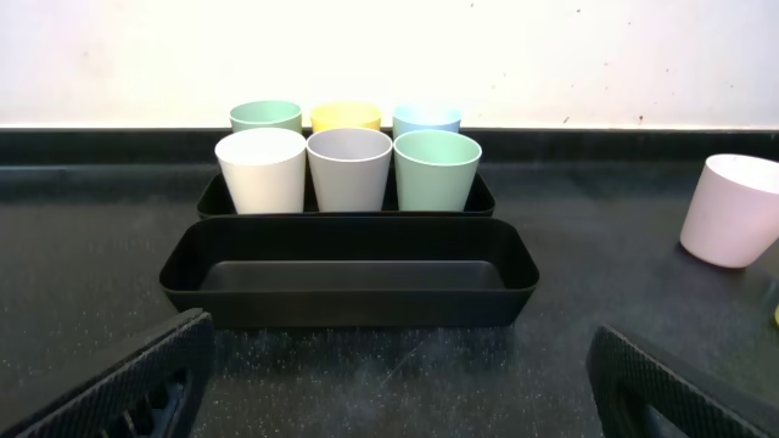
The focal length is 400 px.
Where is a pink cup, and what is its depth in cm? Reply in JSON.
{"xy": [734, 209], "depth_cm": 33.9}
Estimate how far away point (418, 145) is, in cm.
40.8
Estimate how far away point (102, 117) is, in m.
0.524
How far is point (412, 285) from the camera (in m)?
0.334
